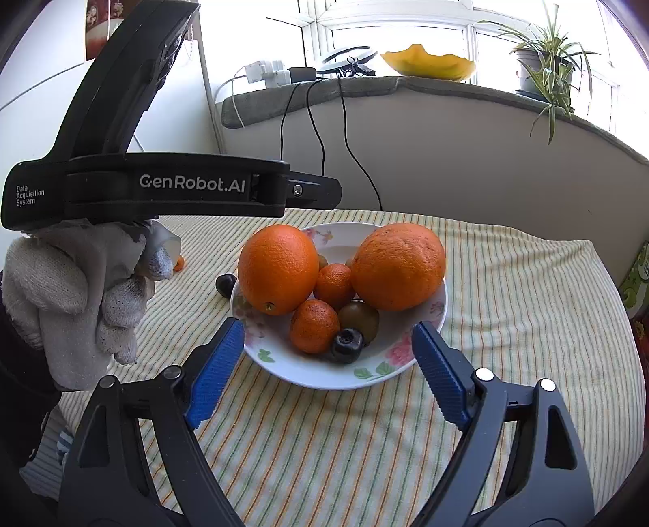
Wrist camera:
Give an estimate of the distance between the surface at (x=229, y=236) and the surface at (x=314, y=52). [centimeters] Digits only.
108.4
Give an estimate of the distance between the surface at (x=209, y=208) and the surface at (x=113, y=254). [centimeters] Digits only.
5.2
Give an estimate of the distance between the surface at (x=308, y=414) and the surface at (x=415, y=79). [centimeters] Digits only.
46.9
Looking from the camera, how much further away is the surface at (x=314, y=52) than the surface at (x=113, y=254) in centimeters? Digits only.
80.7
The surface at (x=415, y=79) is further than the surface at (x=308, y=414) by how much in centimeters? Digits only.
18.1
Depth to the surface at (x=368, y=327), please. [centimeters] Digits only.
16.8
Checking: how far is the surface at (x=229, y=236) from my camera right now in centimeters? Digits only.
32.8
